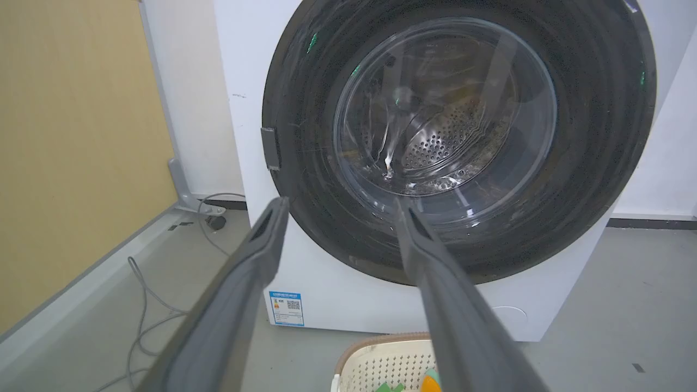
**Where in the image do you see the cream plastic basket, and how far from the camera (in metres)? If it isn't there, say skip.**
(x=375, y=354), 0.46 m

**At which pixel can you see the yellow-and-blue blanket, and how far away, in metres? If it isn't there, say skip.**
skip

